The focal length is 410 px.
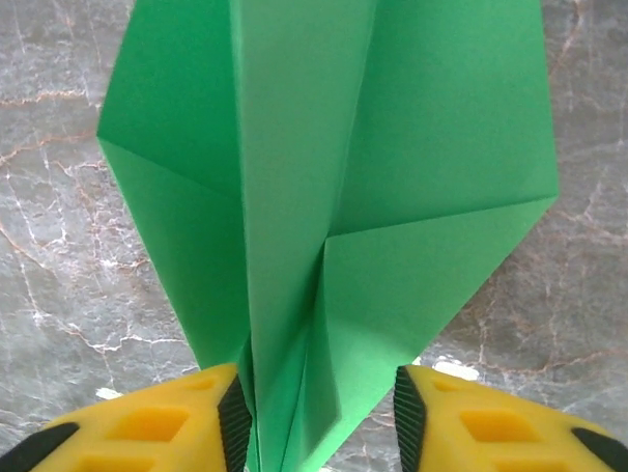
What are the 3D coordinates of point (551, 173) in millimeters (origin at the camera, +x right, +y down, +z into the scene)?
(54, -14, 89)

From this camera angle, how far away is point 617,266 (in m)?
0.09

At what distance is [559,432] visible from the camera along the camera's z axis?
62mm

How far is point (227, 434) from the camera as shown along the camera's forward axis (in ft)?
0.24

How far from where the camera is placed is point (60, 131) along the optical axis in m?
0.12

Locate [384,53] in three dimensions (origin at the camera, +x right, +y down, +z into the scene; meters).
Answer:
(0.015, -0.037, 0.082)

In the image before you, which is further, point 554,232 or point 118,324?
point 118,324

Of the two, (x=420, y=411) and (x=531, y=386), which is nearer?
(x=420, y=411)

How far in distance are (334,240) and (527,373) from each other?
0.211ft

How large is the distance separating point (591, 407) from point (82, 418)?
0.379ft

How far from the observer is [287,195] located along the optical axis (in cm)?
7.3

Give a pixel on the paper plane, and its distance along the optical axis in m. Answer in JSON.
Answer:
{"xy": [340, 170], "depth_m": 0.085}

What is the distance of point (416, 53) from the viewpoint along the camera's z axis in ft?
0.27

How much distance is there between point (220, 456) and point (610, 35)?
0.368ft

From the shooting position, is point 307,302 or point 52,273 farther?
point 52,273

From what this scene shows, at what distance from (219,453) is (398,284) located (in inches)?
1.93

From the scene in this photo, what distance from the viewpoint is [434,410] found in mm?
69

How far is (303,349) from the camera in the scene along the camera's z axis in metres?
0.10
